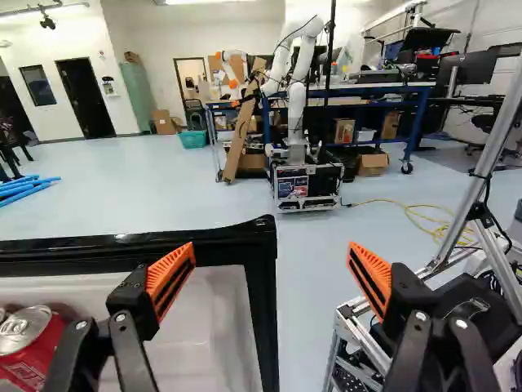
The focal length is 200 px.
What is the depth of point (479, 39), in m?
2.975
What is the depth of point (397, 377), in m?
0.078
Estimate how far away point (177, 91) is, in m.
5.586
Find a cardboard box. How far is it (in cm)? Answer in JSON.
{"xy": [392, 118], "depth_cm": 222.6}
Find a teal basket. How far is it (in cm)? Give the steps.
Location: (192, 139)
Endpoints: (180, 139), (205, 139)
Size in pixels = 205 - 180 = 25 px
Real size ≈ 47.8 cm
Depth = focal length × real size / size in pixels = 200 × 47.8 / 25 = 382.4 cm
